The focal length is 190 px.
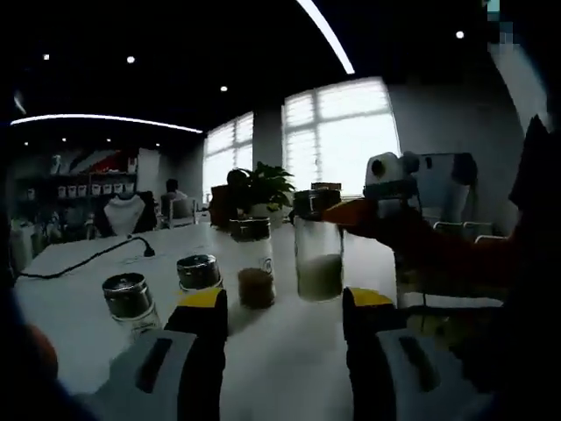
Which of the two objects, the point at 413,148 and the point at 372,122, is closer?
the point at 413,148

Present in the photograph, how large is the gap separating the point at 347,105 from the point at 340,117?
0.223 meters

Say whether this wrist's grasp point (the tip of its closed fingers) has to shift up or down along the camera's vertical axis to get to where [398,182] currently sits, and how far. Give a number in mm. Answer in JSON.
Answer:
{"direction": "up", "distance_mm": 87}

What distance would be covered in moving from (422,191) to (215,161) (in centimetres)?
390.5

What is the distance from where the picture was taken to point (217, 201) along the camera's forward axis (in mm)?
1078

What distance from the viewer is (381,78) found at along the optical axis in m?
1.853

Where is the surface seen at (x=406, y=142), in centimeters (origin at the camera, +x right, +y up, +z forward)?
(146.6, 83.0, 180.6)

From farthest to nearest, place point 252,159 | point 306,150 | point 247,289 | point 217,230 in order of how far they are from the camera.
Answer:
point 252,159, point 306,150, point 217,230, point 247,289

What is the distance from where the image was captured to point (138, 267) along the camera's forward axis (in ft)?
1.061

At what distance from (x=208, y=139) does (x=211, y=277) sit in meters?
4.615

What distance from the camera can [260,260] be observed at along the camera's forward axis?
0.220 meters

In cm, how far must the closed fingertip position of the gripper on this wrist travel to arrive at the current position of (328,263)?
6.9

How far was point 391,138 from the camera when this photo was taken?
1.948 metres

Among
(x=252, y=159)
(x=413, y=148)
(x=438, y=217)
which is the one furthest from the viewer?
(x=252, y=159)

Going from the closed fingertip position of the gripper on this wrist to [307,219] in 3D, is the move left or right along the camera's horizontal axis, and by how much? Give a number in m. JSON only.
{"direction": "right", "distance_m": 0.023}

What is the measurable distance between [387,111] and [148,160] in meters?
5.413

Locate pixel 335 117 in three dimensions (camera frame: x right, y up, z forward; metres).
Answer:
(0.694, 1.319, 2.343)

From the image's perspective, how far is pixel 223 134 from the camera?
367.1 cm

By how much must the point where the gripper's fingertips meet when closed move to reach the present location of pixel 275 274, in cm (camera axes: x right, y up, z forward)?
(-1.9, -7.5, 21.8)

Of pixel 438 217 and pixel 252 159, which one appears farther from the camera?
pixel 252 159

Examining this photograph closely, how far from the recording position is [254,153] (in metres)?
3.090

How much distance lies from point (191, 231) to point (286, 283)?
30.35 inches

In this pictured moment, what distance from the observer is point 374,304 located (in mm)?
83

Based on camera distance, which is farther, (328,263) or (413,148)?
(413,148)

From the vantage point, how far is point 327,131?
242.9 cm

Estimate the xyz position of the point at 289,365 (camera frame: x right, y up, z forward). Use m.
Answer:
(0.003, -0.134, 0.118)

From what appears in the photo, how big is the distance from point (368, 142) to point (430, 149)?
2.773ft
